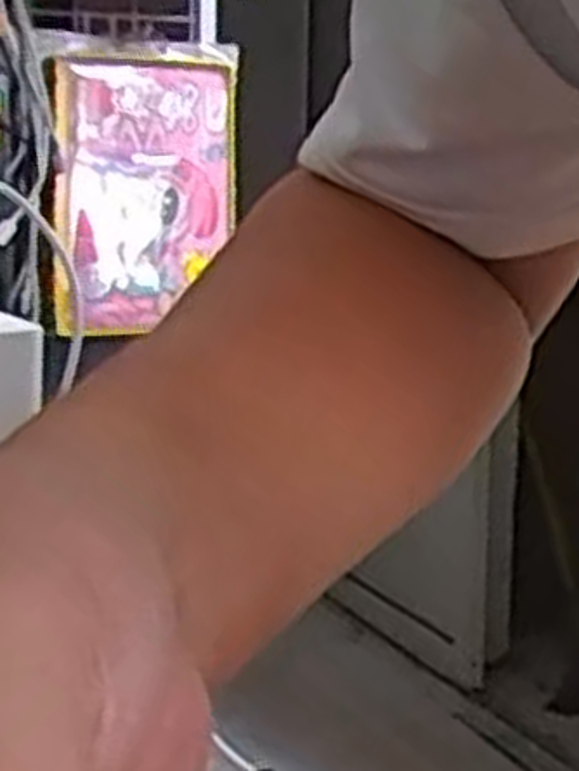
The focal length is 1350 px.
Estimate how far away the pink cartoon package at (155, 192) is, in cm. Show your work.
Edges: (143, 46), (143, 334)
True span ≈ 23.6 cm
Span in the image = 334 - 46 = 288 px
Distance from the camera = focal length × true span / span in the image = 1350 × 23.6 / 288 = 110.6 cm
